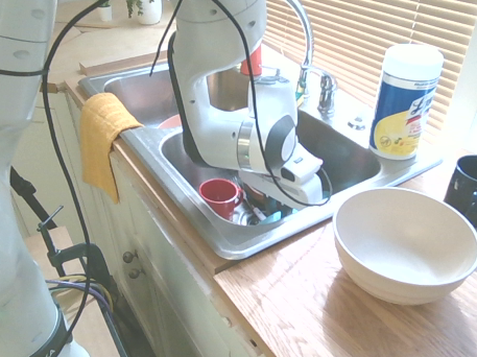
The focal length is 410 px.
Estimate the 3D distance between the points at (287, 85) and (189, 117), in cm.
17.0
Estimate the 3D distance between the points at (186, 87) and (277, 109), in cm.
15.1
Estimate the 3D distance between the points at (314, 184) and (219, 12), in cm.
38.4
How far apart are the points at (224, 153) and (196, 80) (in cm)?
12.1
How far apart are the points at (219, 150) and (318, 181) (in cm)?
20.7
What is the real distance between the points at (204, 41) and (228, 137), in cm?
19.0
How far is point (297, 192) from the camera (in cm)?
77.0
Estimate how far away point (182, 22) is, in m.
0.47
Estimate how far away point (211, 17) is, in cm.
45.7
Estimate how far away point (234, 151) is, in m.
0.64
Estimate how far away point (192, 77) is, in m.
0.61
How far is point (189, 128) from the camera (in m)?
0.67
